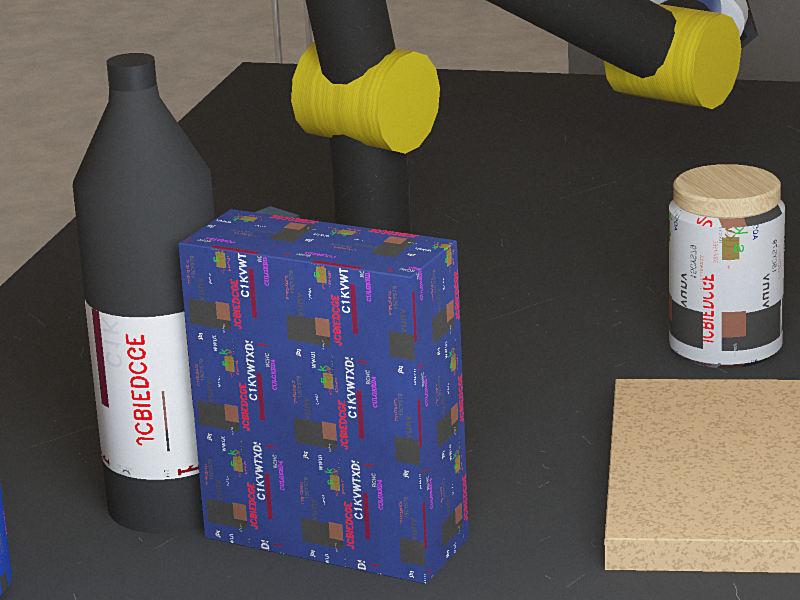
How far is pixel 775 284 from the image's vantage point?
171.0 centimetres

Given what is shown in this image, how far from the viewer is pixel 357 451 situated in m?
1.44

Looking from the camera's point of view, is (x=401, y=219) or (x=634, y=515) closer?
(x=634, y=515)

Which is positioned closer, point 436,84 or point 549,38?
point 436,84

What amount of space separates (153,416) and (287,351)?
0.12 m

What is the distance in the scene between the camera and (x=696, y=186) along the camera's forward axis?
1700 mm

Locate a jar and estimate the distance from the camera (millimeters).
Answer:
[726, 265], 1688 millimeters

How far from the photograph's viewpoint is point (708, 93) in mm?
1899

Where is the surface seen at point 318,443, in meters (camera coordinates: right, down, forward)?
(-0.051, 0.089, 1.450)

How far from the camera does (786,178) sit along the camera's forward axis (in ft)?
6.86

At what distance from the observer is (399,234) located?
4.713 feet

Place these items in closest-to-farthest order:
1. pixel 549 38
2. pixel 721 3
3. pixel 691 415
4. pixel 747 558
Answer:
pixel 747 558 → pixel 691 415 → pixel 721 3 → pixel 549 38

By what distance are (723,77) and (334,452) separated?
0.62m

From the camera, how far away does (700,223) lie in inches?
66.28

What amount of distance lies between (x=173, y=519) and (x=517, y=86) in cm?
96.1

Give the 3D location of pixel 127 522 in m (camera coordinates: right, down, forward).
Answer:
(-0.180, 0.147, 1.538)

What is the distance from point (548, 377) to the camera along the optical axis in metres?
1.73

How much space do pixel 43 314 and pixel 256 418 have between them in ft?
1.53
